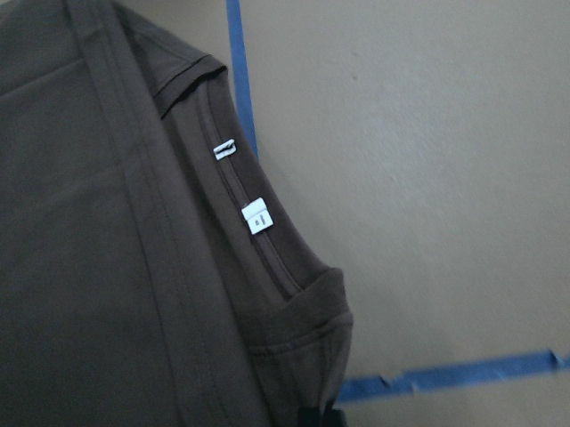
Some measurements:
1. From the camera's point of view, which is nearer: the spot at pixel (508, 42) or the spot at pixel (305, 255)?
the spot at pixel (305, 255)
2. Is the spot at pixel (435, 376) nearer to the point the photo was taken from than the spot at pixel (66, 252)? Answer yes or no.
yes
3. Measure how far the spot at pixel (248, 91) and the spot at pixel (508, 42) are from each other. A rough figure will do.
7 inches
4. Tell me the distance from the camera to the spot at pixel (248, 91). A rough figure will do.
11 inches
5. What depth would a depth sensor at the camera report for the spot at pixel (256, 36)? A rough figure will do.
12 inches
6. How far does the camera sit from the spot at pixel (468, 24)? A rough figure will do.
11 inches
